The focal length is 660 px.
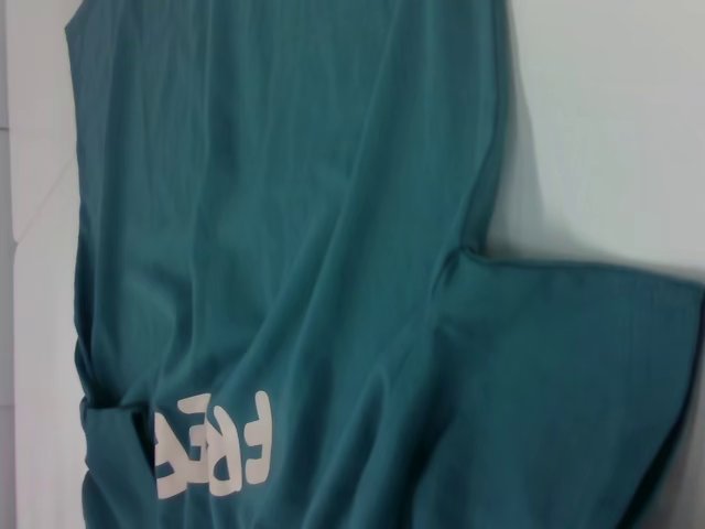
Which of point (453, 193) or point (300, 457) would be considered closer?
point (453, 193)

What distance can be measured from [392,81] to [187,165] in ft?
0.685

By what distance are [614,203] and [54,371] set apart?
65.7 cm

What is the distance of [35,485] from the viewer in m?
0.757

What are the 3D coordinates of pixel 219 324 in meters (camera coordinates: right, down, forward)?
(-0.082, 0.034, 0.395)

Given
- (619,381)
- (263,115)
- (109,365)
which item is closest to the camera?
(619,381)

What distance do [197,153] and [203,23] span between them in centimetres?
8.7

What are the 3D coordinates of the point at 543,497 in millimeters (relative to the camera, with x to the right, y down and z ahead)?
(60, 74, 217)

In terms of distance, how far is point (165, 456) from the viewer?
17.37 inches

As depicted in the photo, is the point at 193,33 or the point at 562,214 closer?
the point at 562,214

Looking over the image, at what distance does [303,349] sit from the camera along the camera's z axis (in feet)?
1.058

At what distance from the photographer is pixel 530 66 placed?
0.234 m

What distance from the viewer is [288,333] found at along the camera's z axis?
33.8cm

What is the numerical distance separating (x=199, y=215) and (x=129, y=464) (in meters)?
0.194

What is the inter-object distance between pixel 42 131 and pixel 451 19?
684 millimetres

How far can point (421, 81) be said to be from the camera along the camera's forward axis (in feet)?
0.891

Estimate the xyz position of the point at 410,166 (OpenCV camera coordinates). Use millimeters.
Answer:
(21, -41, 273)

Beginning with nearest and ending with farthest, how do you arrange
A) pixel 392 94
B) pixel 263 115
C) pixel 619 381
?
pixel 619 381
pixel 392 94
pixel 263 115

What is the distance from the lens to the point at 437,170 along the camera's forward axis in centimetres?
26.1

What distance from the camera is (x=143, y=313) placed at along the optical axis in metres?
0.498

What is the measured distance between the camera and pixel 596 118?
212mm

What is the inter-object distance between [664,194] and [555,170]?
39 millimetres

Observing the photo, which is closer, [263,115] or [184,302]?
[263,115]
